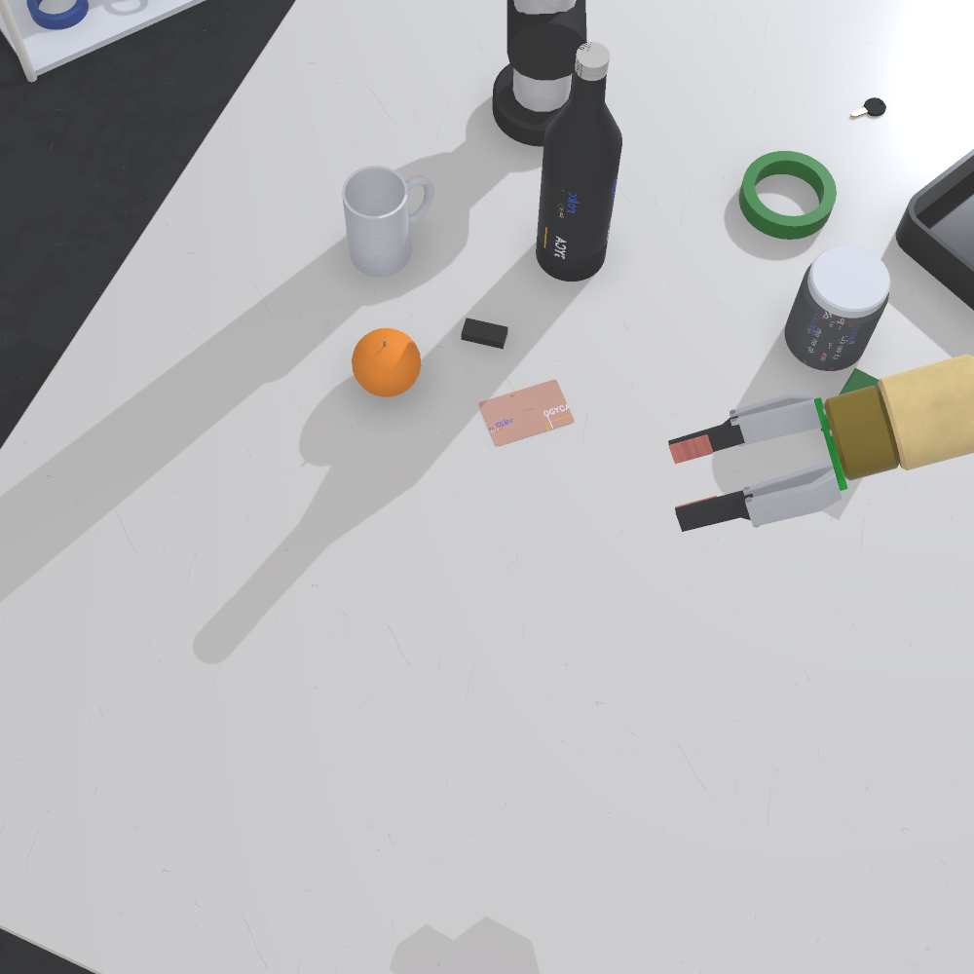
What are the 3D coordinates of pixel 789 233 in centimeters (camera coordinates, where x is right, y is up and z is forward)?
(32.9, 27.6, 153.1)

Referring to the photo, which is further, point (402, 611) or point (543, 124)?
point (543, 124)

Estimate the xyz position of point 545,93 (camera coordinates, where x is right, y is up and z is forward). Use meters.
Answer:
(0.065, 0.432, 1.543)

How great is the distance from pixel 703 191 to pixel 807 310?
0.792ft

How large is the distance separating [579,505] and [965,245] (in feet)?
1.754

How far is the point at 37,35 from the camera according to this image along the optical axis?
252.3cm

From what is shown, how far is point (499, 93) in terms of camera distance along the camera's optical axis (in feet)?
5.188

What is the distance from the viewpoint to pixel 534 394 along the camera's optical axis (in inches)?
57.09

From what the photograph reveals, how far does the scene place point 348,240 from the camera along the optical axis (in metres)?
1.492

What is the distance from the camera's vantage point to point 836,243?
1.540 meters

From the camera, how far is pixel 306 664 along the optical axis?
1.320 metres

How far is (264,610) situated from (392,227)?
1.352 feet

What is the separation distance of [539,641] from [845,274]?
47.0 cm

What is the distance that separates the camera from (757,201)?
1534 mm

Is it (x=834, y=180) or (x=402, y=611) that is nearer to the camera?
(x=402, y=611)

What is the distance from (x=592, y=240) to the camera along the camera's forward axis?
4.765 feet

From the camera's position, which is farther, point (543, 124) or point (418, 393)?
point (543, 124)
